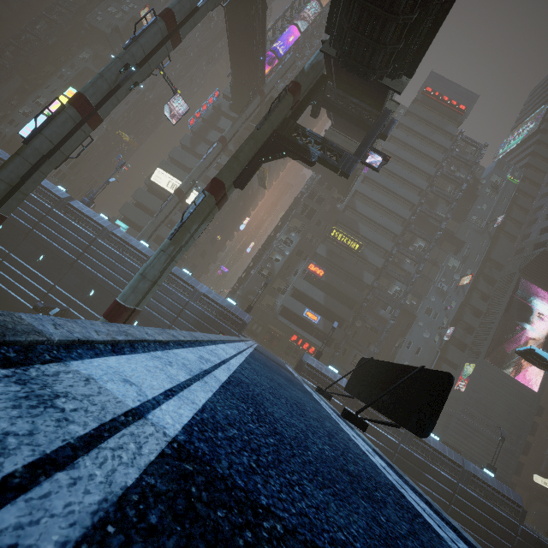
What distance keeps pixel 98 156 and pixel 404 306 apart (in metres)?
61.6

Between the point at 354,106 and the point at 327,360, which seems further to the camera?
the point at 327,360

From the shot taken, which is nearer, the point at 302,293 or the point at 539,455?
the point at 302,293

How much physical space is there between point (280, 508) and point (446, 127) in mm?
58272

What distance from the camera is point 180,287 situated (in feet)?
92.3

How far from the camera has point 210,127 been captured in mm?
47375

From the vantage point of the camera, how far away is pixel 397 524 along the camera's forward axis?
230cm

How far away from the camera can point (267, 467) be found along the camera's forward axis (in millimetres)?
1728

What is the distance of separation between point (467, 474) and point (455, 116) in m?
51.1

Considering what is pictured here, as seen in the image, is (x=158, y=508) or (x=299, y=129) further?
(x=299, y=129)

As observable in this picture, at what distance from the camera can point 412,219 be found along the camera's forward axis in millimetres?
42188

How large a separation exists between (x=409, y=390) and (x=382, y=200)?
37576 mm

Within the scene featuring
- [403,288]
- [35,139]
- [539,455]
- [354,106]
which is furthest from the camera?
[539,455]

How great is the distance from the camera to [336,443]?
4.05 meters

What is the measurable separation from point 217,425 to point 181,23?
27.9 metres

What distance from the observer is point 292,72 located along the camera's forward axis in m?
49.2

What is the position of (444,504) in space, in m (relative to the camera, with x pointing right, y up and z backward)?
(15.08, -20.37, -24.19)

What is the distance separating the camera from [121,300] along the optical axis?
14.7 metres

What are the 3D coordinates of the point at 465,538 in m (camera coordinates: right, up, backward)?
(2.42, -3.34, -3.47)

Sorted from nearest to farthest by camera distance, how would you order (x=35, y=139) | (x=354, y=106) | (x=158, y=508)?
(x=158, y=508) < (x=35, y=139) < (x=354, y=106)

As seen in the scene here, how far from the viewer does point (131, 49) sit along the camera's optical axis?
18.5 m

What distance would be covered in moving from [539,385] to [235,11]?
203 ft

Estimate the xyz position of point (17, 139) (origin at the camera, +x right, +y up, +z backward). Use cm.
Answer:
(-4501, 2352, -4809)
